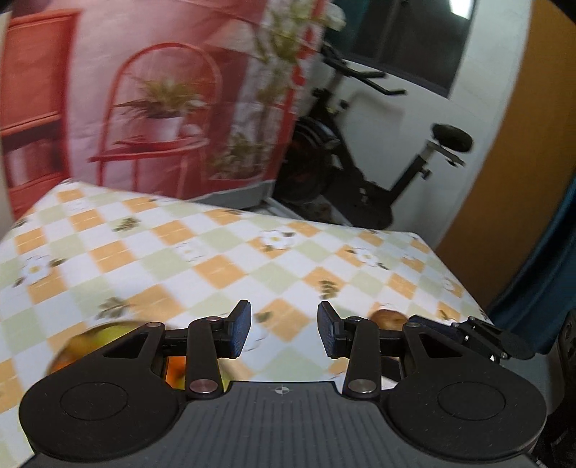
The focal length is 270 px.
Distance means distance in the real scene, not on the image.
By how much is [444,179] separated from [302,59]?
94.5 centimetres

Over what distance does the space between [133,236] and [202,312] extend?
17.5 cm

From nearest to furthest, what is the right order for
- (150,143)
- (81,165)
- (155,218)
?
(155,218) < (81,165) < (150,143)

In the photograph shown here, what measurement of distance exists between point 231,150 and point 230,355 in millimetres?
1081

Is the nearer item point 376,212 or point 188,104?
point 188,104

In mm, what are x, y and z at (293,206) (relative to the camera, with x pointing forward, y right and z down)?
(1550, 60, -211)

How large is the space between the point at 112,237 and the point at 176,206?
145 millimetres

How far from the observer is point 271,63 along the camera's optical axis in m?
0.93

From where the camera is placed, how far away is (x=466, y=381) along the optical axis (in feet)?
0.17

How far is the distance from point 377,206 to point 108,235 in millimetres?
1179

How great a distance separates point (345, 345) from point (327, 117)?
1.35m

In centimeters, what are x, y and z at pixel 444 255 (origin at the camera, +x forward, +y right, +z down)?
(84.1, 57.6, 4.5)

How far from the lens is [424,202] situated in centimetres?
134.0

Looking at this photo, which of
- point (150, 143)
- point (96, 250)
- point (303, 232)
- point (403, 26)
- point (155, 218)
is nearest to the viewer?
point (96, 250)

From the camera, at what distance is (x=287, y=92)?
1.10 m

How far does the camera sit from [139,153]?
2.440 ft

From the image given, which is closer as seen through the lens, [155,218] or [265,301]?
[265,301]

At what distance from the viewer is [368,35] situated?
4.270 ft

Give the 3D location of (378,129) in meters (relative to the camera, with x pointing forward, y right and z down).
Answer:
(1.363, 0.541, -0.645)

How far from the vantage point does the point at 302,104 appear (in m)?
1.30

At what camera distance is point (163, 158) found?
82.5cm

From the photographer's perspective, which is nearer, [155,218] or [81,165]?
[155,218]

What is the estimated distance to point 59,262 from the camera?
0.27m
